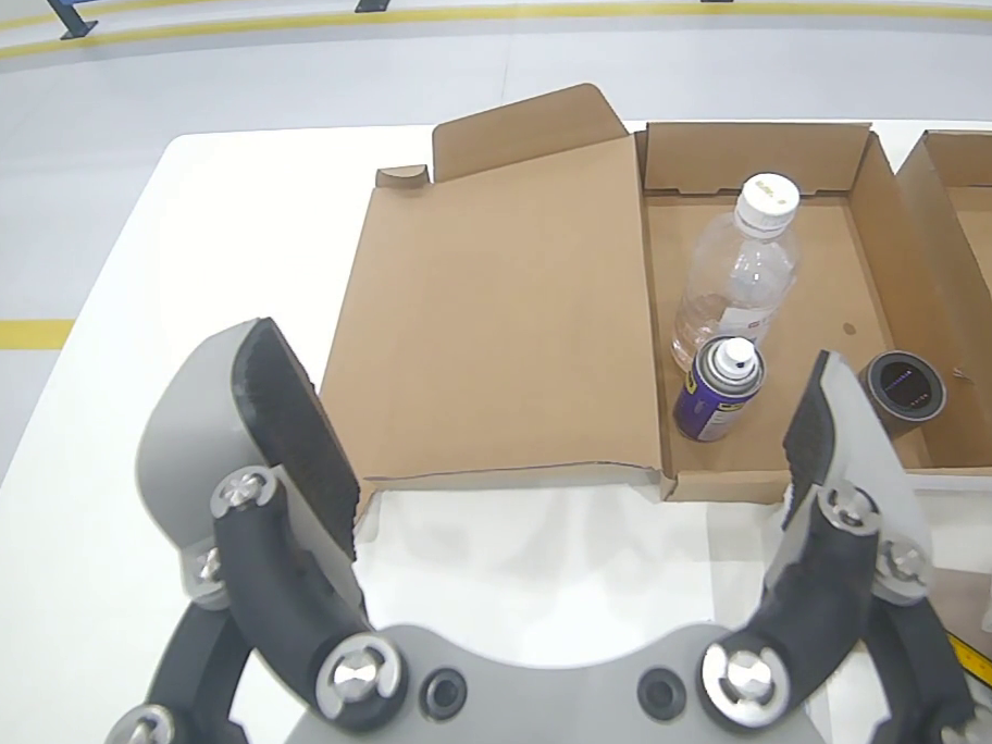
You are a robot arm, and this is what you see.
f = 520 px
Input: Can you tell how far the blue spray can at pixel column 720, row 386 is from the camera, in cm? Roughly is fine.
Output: 32 centimetres
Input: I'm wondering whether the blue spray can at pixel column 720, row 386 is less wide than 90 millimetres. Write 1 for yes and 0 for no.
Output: 1
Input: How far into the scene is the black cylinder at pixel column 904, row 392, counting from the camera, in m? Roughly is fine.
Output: 0.35 metres
